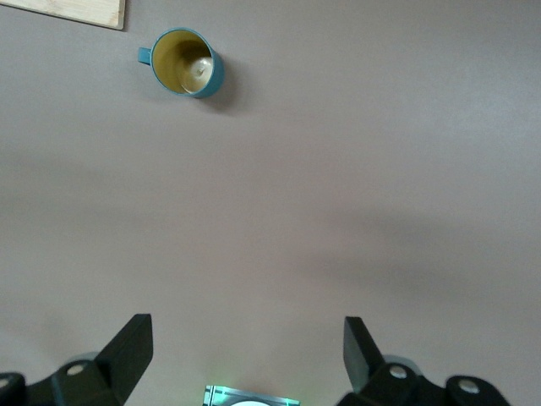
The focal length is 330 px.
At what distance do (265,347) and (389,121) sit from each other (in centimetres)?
47.0

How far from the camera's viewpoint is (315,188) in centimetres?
54.9

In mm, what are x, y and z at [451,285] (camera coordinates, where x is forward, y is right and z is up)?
(585, 323, -146)

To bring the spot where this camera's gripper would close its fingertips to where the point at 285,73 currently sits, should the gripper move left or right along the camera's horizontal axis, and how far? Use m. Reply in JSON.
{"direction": "right", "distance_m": 0.030}

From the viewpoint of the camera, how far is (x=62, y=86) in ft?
1.712

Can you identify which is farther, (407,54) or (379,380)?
(407,54)

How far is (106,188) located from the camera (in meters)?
0.563

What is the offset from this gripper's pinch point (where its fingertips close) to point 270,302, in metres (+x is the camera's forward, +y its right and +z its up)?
(0.443, 0.008, -0.122)

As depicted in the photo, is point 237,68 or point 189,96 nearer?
point 189,96

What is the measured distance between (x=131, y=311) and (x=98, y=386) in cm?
58.7

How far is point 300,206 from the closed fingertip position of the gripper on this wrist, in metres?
0.402

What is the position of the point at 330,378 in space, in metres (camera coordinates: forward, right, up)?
(0.646, 0.114, -0.346)

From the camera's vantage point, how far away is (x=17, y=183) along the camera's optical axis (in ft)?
1.858

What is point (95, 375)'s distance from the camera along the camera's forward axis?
0.106m

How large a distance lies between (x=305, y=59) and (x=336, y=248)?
1.030 ft

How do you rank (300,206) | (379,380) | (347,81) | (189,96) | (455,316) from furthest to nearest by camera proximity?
(455,316)
(300,206)
(347,81)
(189,96)
(379,380)

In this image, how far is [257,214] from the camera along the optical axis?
565mm

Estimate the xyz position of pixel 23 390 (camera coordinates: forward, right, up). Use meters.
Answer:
(0.102, -0.078, -0.058)

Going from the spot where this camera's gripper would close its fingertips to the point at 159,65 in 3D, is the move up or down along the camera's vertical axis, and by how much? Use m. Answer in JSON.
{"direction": "up", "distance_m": 0.245}

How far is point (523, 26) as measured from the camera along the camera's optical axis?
475mm

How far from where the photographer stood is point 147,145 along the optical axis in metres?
0.542

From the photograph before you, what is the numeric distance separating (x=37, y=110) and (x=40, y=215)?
0.183 metres

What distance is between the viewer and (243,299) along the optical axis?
0.608m

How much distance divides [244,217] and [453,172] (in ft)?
1.163

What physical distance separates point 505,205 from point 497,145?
0.104m

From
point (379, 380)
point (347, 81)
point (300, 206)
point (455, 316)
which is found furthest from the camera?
point (455, 316)

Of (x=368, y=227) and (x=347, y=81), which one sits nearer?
(x=347, y=81)
